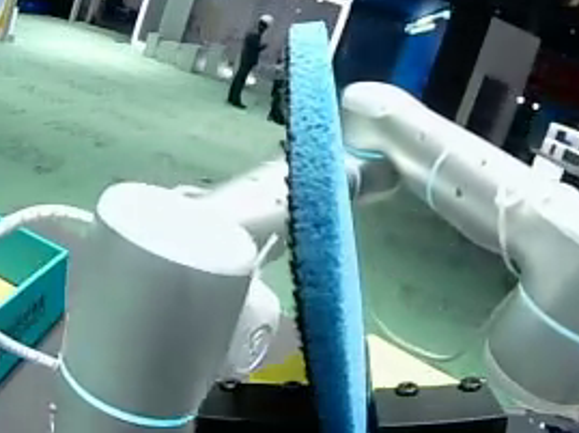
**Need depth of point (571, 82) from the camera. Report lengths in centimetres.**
542.6 centimetres.

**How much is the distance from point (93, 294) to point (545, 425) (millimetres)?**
2429 millimetres.

